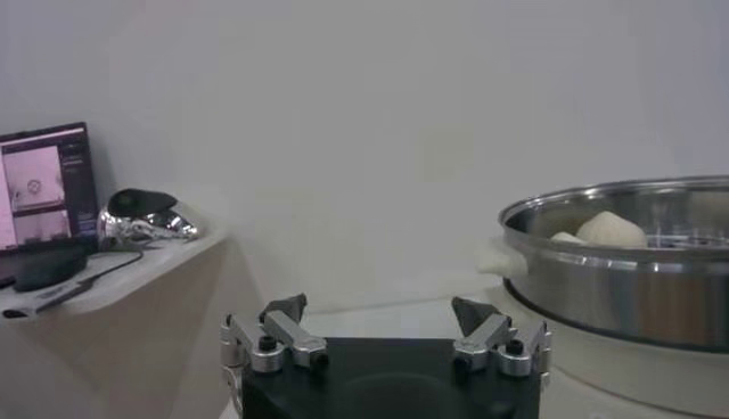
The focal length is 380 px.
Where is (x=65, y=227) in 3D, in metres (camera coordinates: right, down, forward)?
(-0.583, 0.027, 0.714)

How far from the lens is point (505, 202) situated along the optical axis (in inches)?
26.84

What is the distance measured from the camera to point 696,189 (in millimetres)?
425

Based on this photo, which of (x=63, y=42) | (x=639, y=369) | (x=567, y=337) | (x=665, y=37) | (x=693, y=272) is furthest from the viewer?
(x=63, y=42)

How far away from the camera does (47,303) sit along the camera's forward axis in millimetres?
405

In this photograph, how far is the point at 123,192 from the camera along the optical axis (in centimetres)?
66.4

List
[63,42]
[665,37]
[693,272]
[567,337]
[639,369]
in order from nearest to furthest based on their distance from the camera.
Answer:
[693,272], [639,369], [567,337], [665,37], [63,42]

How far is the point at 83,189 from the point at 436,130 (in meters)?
0.678

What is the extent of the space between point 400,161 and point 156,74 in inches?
19.02

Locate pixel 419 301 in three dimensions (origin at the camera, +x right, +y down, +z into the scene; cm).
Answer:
(9.9, 16.9, 71.9)

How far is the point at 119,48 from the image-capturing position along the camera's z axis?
27.31 inches

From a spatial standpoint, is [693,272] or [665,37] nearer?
[693,272]

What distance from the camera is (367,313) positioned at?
27.80 inches

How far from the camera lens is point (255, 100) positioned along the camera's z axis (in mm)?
685

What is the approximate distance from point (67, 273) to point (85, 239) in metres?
0.226

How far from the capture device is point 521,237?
33.5 cm

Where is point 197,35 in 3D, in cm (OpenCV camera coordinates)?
(-31.1, -32.3, 67.8)

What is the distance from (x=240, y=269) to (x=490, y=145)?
1.724 ft

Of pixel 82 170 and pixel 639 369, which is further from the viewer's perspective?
pixel 82 170

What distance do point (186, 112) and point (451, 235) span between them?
547 mm

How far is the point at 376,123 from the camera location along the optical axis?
0.676 meters

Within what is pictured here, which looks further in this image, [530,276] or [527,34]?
[527,34]

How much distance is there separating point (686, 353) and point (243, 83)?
2.303 ft
